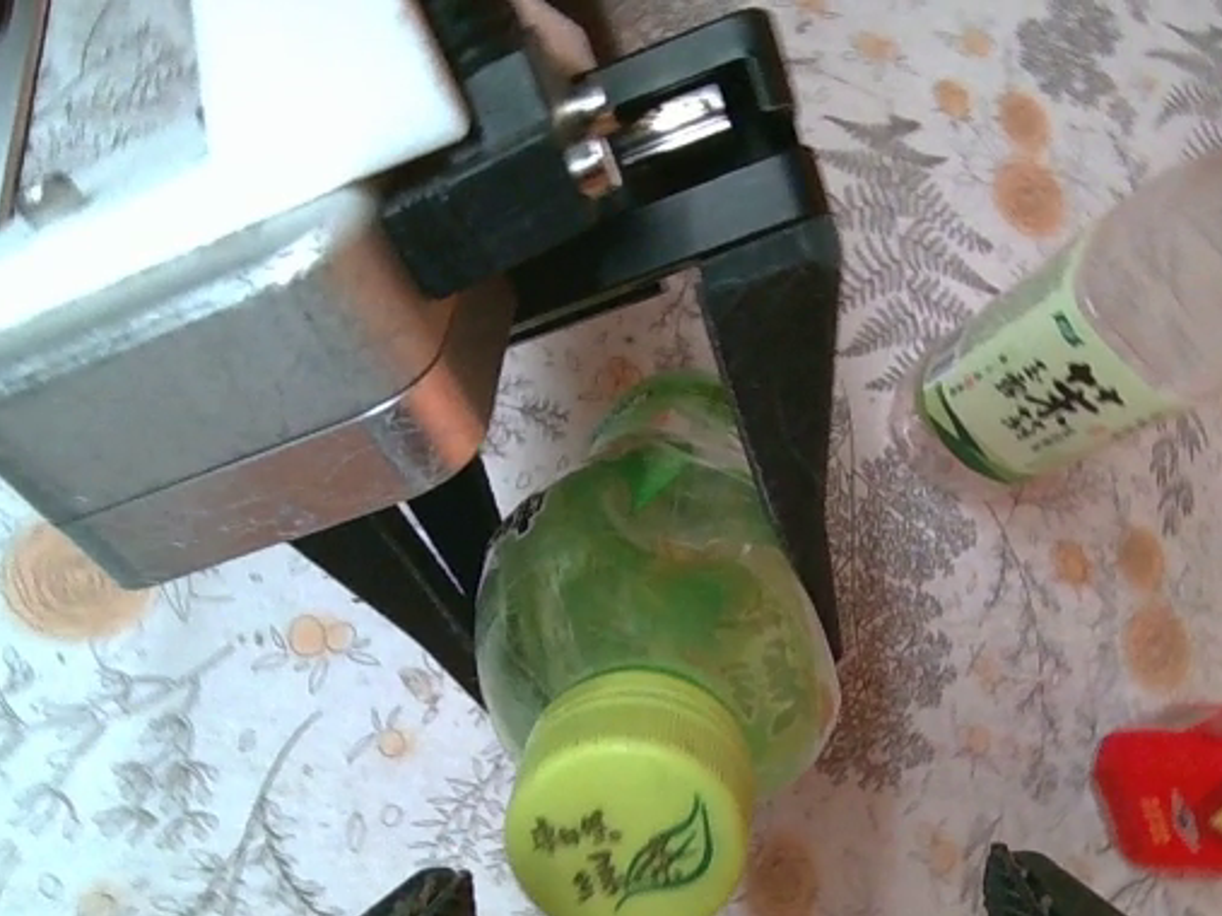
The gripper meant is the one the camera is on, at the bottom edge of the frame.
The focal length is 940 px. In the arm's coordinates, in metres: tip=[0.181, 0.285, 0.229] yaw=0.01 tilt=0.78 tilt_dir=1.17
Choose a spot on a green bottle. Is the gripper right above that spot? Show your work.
Green bottle: pixel (639, 591)
Spot straight below the gripper: (685, 890)
Gap right in the image ≈ 0.000 m
Gap up in the image ≈ 0.041 m
Image right, in the arm's axes = (cos(yaw), sin(yaw)) = (cos(0.01), sin(0.01)) = (1.000, 0.010)
Image up, in the arm's axes = (-sin(yaw), cos(yaw)) = (-0.010, 1.000)
Move = gap right · image right + gap up · image up = 0.000 · (1.000, 0.010) + 0.041 · (-0.010, 1.000) = (0.000, 0.041) m
Goal = tip + move = (0.181, 0.285) + (0.000, 0.041) = (0.181, 0.326) m
Distance to move = √(0.000² + 0.041²) = 0.041 m
Lined up (within 0.02 m)? 0.041 ≥ 0.02, so no
